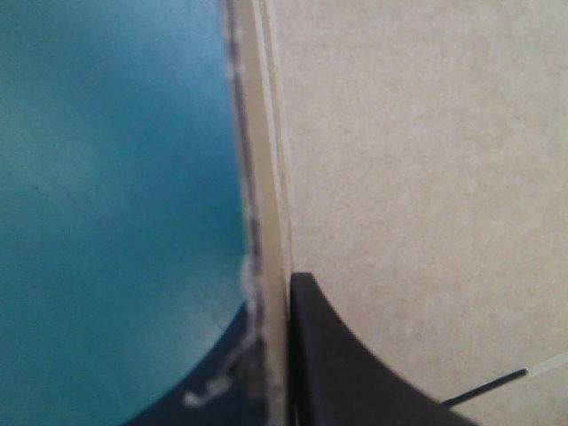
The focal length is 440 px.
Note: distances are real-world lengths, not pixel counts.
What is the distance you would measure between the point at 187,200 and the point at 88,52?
10.0 cm

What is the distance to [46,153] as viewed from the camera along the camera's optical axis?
25.5 centimetres

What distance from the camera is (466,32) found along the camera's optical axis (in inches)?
8.90

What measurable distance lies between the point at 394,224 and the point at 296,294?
14.5 cm

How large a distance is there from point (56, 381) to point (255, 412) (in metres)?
0.252

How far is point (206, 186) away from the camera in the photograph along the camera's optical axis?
0.246 metres

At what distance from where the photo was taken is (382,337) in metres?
0.239

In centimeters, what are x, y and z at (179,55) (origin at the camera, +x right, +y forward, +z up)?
(-5.6, 24.4, 7.5)

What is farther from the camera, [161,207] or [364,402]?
[161,207]

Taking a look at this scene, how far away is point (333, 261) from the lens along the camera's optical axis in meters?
0.239

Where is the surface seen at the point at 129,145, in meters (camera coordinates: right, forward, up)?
(-0.086, 0.249, 0.026)

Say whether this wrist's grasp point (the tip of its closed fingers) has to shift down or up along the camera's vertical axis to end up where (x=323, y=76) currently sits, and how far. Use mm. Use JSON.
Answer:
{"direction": "up", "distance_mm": 93}

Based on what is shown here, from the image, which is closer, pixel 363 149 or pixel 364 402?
pixel 364 402

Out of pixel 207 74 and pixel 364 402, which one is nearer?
pixel 364 402

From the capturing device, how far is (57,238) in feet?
0.842

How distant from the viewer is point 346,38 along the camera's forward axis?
9.15 inches

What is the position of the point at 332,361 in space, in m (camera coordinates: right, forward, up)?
(0.009, 0.075, -0.029)

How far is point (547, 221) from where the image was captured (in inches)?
8.93

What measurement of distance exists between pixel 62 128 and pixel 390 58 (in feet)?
0.612

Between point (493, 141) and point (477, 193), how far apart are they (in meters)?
0.028

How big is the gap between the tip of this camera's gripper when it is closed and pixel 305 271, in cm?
12.1

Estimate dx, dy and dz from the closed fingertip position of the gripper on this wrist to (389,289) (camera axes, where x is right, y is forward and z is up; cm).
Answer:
(5.7, 11.7, -2.2)

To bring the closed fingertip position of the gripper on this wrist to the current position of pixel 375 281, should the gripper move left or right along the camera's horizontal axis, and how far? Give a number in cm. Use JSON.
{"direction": "right", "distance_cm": 5.0}

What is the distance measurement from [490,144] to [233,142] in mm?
135

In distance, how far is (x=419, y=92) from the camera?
0.230 meters
